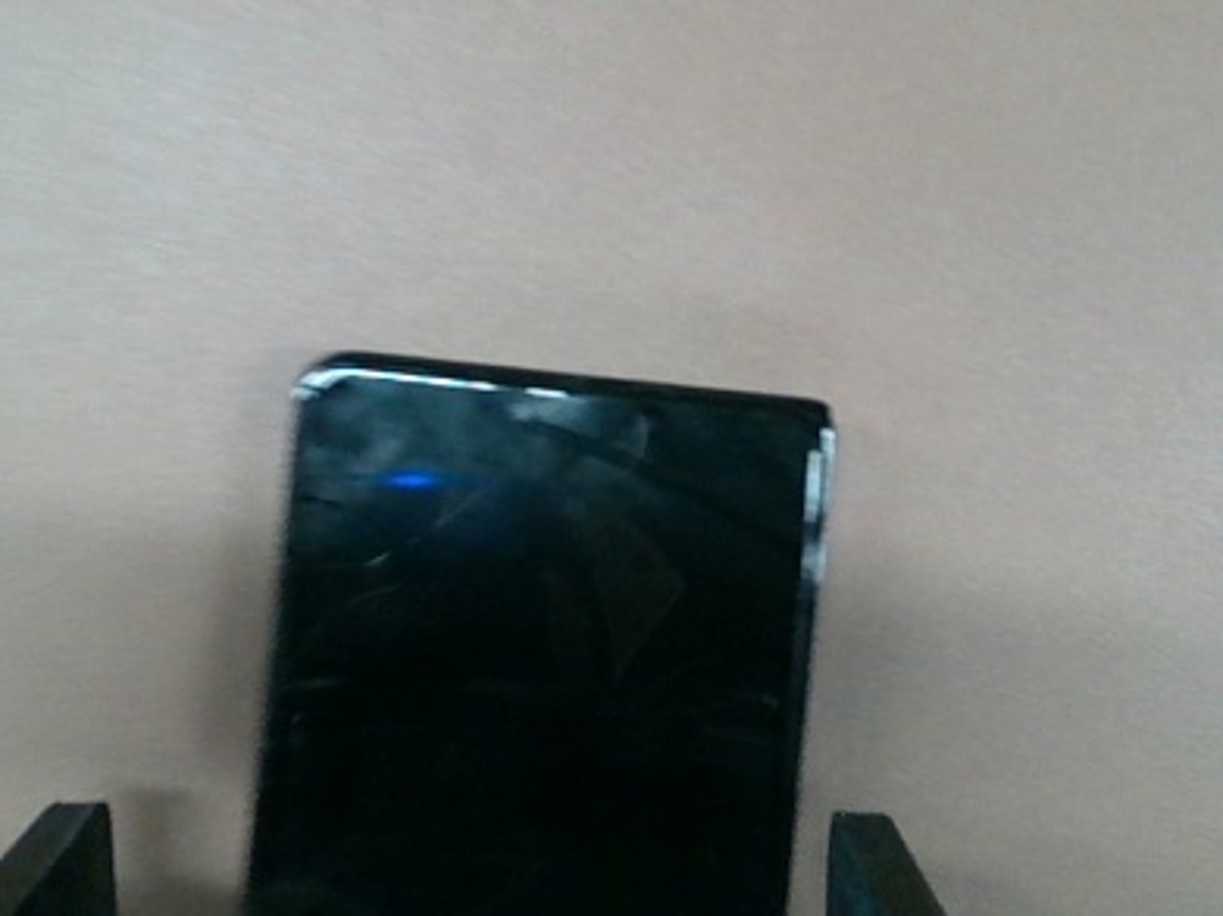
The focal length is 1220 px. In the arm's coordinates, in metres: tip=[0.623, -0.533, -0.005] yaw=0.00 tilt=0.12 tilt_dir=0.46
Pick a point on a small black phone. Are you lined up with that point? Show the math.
Small black phone: at (545, 645)
Going straight down, the gripper lands at: (474, 837)
Error right in the picture ≈ 0.009 m
Error up in the picture ≈ 0.029 m
Picture right, in the arm's axes = (cos(yaw), sin(yaw)) = (cos(0.00), sin(0.00)) = (1.000, 0.000)
Picture up, in the arm's axes = (-sin(yaw), cos(yaw)) = (0.000, 1.000)
Move = error right × picture right + error up × picture up = 0.009 × (1.000, 0.000) + 0.029 × (0.000, 1.000) = (0.009, 0.029) m
Target = tip + move = (0.623, -0.533) + (0.009, 0.029) = (0.632, -0.504) m
Length of the move = √(0.009² + 0.029²) = 0.030 m
Lined up (within 0.02 m)? 0.030 ≥ 0.02, so no
